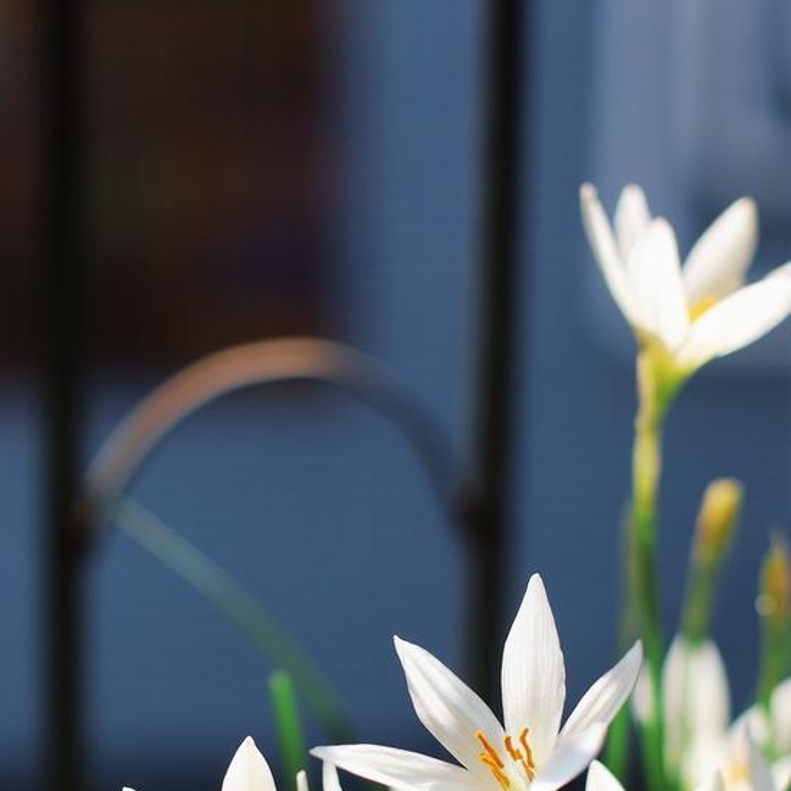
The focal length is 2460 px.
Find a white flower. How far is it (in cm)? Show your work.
Location: (486, 739)
Opposite edges: (354, 774), (639, 659)
Apparent size = √((639 − 354)² + (774 − 659)²) = 307 px
Real size ≈ 4.9 cm
Distance from the camera = focal length × real size / apparent size = 2460 × 4.9 / 307 = 39.3 cm
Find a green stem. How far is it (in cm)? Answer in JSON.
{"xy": [649, 565], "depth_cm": 47.3}
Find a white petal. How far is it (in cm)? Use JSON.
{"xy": [423, 778], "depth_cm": 39.0}
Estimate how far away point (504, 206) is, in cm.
64.5
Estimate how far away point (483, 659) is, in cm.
67.0
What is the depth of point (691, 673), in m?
0.553
